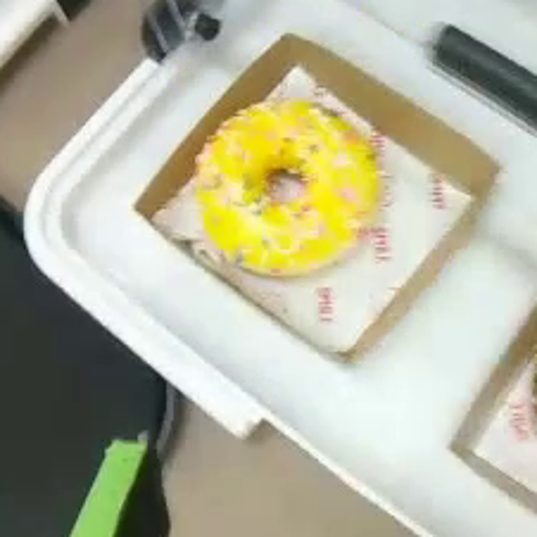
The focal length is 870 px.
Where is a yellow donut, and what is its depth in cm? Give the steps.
Position in the image: (291, 184)
Opposite edges: (222, 250), (348, 124)
Apparent size = sqrt((348 - 222)^2 + (250 - 124)^2) = 178 px
Real size: about 8.5 cm
Distance = focal length * real size / apparent size = 870 * 8.5 / 178 = 41.5 cm
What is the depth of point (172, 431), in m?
0.402
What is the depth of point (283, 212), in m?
0.403
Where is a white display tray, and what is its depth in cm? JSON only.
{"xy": [381, 417], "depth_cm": 39.0}
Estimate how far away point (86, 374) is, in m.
0.417
